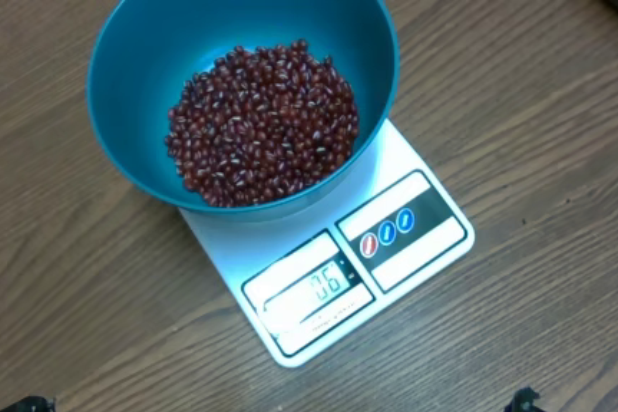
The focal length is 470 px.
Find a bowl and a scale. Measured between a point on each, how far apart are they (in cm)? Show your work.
Bowl: at (165, 36), depth ≈ 29.4 cm
Scale: at (316, 266), depth ≈ 29.9 cm
Gap across the image ≈ 17.4 cm
Depth gap = 29.9 - 29.4 = 0.5 cm
Distance = √(gap across the image² + depth gap²) = √(17.4² + 0.5²) = 17.4 cm
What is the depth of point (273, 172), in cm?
28.2
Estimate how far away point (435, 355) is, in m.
0.295
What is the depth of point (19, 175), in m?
0.364
